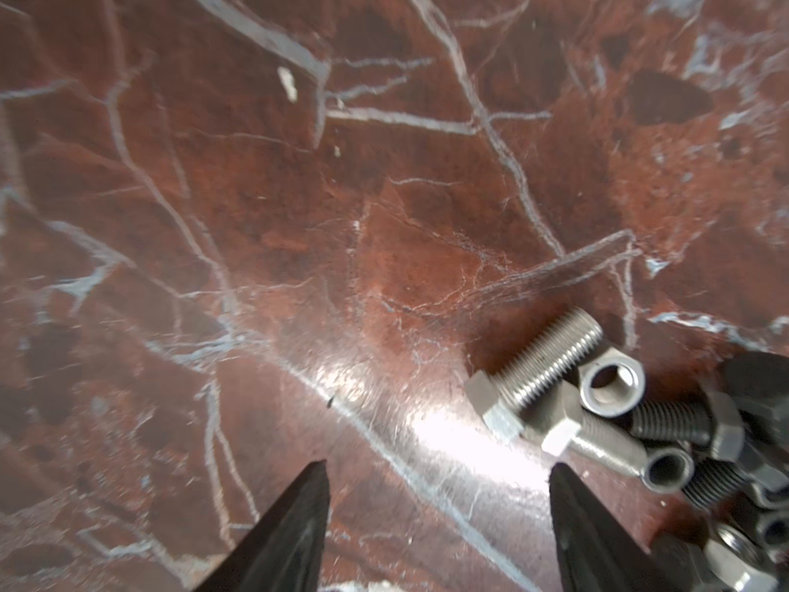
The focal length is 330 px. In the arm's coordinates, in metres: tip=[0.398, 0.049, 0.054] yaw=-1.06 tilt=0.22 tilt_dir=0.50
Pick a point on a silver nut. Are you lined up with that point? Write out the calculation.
Silver nut: pixel (610, 399)
Where the gripper would land: (439, 401)
Gap right in the image ≈ 0.064 m
Gap up in the image ≈ 0.005 m
Image right, in the arm's axes = (cos(yaw), sin(yaw)) = (cos(-1.06), sin(-1.06)) = (0.489, -0.872)
Image up, in the arm's axes = (-sin(yaw), cos(yaw)) = (0.872, 0.489)
Move = gap right × image right + gap up × image up = 0.064 × (0.489, -0.872) + 0.005 × (0.872, 0.489) = (0.036, -0.053) m
Target = tip + move = (0.398, 0.049) + (0.036, -0.053) = (0.434, -0.004) m
Length of the move = √(0.036² + (-0.053)²) = 0.064 m
Lined up (within 0.02 m)? 0.064 ≥ 0.02, so no
